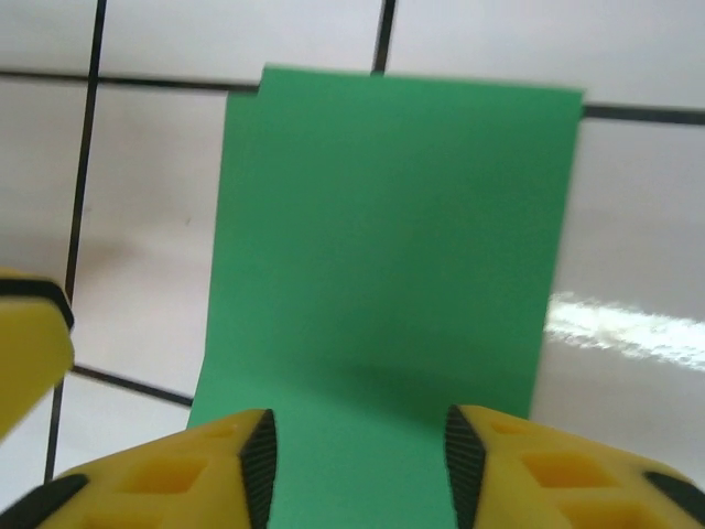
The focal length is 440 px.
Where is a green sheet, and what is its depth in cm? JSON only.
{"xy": [390, 208], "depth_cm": 12.0}
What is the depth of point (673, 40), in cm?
10.2
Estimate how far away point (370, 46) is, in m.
0.121
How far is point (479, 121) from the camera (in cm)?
11.3
